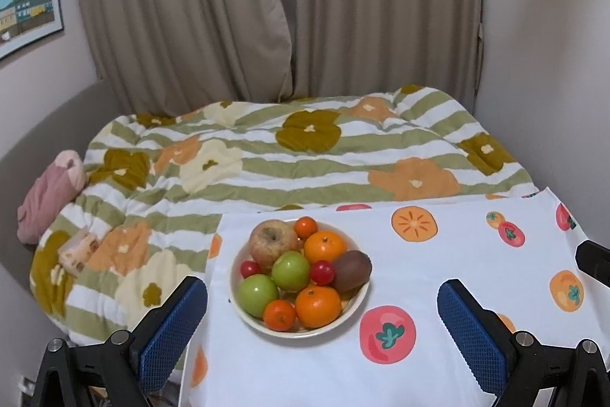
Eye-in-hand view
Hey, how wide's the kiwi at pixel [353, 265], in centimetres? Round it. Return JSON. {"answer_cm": 5}
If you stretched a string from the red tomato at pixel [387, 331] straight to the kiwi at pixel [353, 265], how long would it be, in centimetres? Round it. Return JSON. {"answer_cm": 10}
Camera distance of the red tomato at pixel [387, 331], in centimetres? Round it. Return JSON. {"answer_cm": 32}
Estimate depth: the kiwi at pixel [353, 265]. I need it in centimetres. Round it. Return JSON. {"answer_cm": 33}
